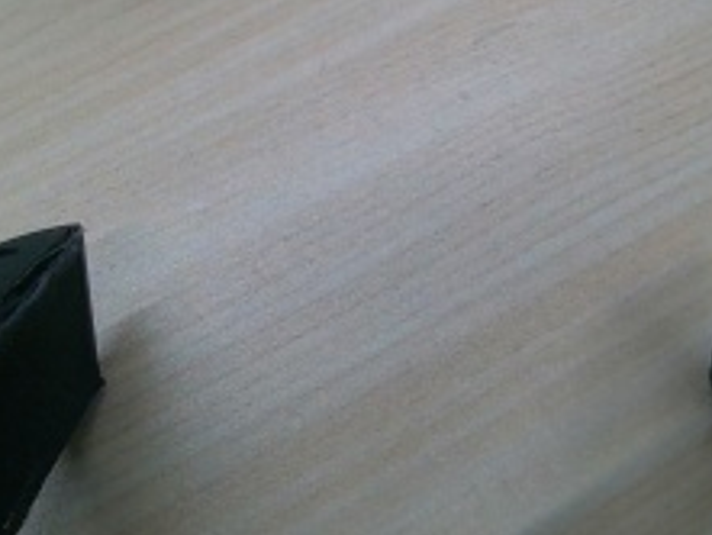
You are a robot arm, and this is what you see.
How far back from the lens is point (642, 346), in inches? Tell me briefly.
About 4.1 in from the camera.
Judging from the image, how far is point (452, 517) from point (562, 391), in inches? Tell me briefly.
Best guess: 0.9 in.
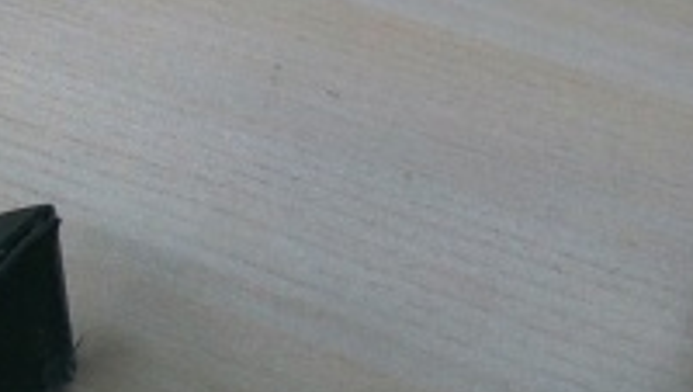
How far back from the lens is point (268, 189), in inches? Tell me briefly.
About 4.4 in from the camera.
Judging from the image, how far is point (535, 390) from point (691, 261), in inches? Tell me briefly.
Best guess: 1.2 in.
